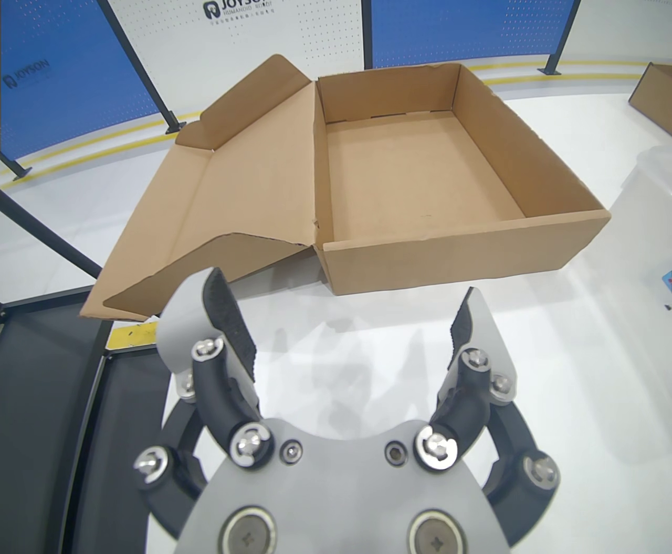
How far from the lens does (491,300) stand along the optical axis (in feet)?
0.697

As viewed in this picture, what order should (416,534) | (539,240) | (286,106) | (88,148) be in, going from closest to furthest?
(416,534) → (539,240) → (286,106) → (88,148)

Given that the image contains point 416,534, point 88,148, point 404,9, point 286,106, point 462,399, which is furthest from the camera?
point 88,148

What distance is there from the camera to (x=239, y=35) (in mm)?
1304

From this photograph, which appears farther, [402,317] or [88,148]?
[88,148]

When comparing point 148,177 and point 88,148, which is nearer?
point 148,177

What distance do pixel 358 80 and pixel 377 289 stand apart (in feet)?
1.031

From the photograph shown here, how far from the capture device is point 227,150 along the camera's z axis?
0.378 meters

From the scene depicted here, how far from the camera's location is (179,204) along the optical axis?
34.6cm

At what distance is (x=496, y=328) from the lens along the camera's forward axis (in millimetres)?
96

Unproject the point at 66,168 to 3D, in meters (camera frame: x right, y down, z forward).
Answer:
(-1.692, -0.701, 1.461)

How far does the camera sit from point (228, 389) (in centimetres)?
7.6

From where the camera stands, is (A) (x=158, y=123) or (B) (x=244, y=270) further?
(A) (x=158, y=123)

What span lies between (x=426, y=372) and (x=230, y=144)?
41.5 cm

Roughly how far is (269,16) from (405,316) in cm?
183.6

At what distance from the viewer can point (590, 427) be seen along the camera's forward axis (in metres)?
0.154

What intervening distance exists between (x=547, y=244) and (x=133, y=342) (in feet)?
1.766

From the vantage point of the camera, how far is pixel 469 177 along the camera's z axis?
29.3 cm

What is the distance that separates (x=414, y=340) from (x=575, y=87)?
247.4 centimetres

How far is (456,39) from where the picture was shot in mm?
1514

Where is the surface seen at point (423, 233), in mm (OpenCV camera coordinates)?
(64, -31, 176)

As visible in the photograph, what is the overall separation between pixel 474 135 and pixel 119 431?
2.023ft

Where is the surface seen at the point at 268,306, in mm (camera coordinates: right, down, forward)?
(-61, 26, 239)
